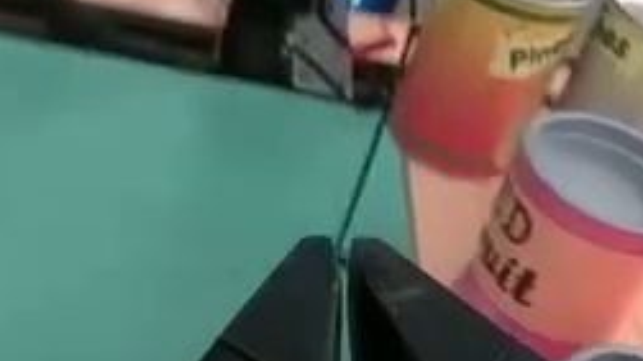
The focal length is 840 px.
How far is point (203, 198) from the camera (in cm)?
57.0
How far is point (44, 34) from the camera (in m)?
0.68
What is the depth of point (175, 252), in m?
0.53
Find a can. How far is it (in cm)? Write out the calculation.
Location: (516, 1)
Edge pixels: (424, 33), (549, 79)
Size in pixels = sqrt((549 - 424)^2 + (79 - 33)^2) = 133 px
True size: about 5.9 cm
Distance = focal length * true size / size in pixels = 840 * 5.9 / 133 = 37.3 cm
